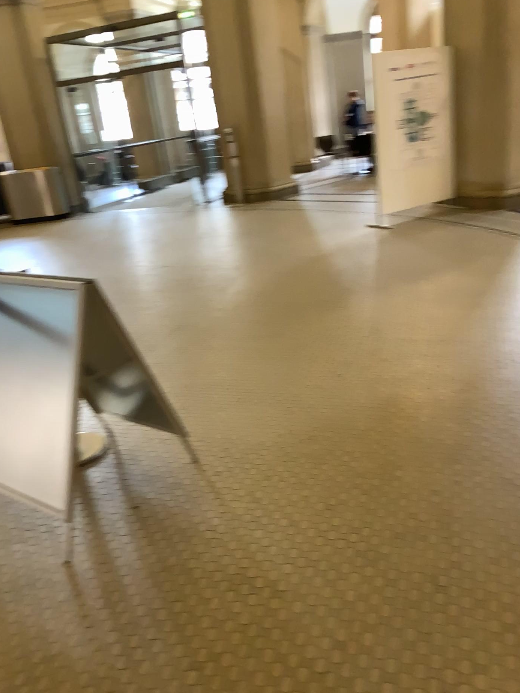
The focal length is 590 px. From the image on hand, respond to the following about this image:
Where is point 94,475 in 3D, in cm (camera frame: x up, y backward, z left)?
(-60, -277, 77)

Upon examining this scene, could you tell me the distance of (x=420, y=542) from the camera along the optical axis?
212 centimetres

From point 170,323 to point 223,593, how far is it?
2.92 metres

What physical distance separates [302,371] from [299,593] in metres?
1.78

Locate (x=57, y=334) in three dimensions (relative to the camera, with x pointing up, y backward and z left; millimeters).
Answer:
(45, -2266, 770)

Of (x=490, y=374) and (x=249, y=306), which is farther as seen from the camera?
(x=249, y=306)

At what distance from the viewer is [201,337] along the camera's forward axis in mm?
4345

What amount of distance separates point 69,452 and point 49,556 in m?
0.42

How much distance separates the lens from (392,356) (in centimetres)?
365

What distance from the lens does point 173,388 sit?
3.62 m

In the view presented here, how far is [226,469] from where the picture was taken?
2.72 meters

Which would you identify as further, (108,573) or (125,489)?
(125,489)

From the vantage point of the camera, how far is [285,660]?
1.73 meters

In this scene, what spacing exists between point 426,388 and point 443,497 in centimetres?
97

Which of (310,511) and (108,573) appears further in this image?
(310,511)

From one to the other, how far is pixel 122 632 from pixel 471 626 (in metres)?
1.08

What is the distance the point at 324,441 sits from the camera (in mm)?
2843

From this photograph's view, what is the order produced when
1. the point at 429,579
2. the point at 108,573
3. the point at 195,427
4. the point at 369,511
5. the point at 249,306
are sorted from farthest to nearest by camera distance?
the point at 249,306, the point at 195,427, the point at 369,511, the point at 108,573, the point at 429,579

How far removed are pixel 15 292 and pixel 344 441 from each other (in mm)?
1595

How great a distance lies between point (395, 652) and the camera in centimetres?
172

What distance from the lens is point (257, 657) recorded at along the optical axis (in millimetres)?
1753

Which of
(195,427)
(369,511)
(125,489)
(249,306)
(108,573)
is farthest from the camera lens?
(249,306)

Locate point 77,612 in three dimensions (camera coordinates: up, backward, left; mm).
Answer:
(-902, -2013, 617)
